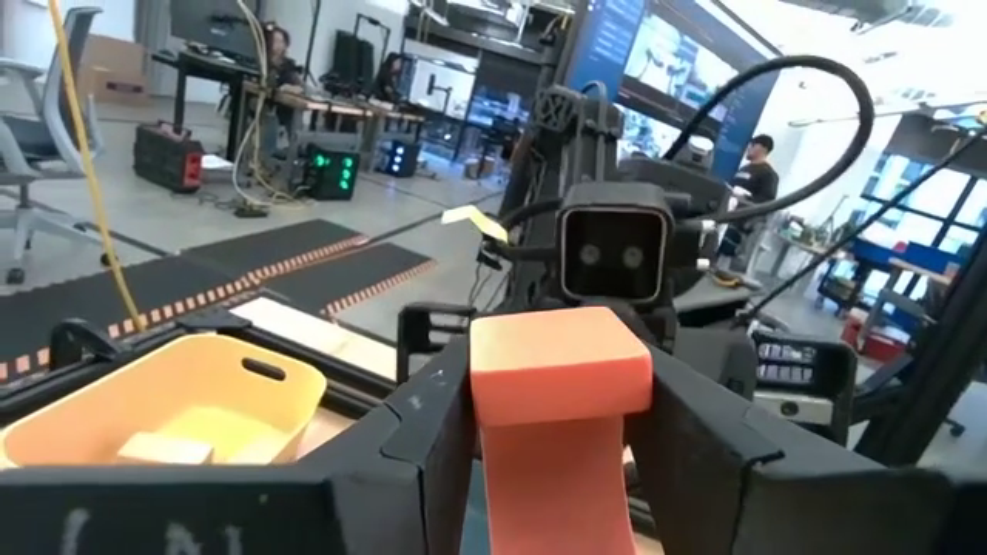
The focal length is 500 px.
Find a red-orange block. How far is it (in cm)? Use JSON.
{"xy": [560, 361], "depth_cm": 8.2}
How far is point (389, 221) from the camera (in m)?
4.549
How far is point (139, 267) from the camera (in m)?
2.451
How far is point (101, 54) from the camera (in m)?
4.438
